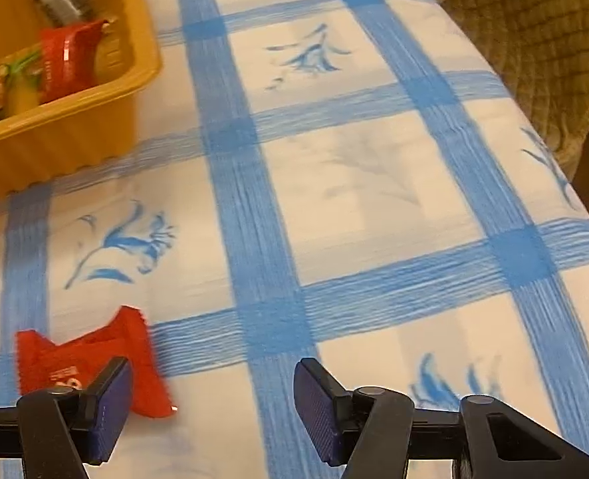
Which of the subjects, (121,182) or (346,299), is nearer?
(346,299)

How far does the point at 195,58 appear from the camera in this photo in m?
0.306

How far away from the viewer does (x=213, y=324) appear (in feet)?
0.685

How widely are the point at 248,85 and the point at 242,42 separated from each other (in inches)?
1.79

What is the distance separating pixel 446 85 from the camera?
0.278 m

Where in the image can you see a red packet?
(89, 362)

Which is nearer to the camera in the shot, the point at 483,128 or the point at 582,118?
the point at 483,128

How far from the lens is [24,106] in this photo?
295 mm

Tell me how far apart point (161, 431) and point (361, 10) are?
0.966 ft

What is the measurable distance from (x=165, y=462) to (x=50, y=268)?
0.377ft

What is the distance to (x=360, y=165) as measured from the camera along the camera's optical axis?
24.9 cm

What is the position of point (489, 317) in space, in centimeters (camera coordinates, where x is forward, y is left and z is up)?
(20.4, -8.6, -3.3)

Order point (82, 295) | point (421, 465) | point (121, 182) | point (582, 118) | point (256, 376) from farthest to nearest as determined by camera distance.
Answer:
point (582, 118), point (121, 182), point (82, 295), point (256, 376), point (421, 465)

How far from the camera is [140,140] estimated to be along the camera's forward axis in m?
0.269

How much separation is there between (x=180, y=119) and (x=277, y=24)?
106mm

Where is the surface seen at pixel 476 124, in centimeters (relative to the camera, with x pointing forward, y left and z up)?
(26.1, -10.3, 6.4)

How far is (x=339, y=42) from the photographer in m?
0.305

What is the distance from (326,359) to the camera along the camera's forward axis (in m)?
0.199
